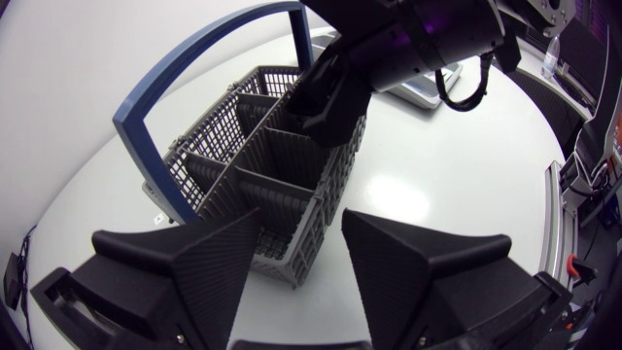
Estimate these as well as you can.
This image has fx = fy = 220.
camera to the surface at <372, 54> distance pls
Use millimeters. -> 125
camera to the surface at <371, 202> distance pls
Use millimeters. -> 262
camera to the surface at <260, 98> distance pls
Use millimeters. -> 254
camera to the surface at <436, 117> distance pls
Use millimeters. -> 355
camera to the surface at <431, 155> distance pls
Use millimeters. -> 300
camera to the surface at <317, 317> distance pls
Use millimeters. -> 181
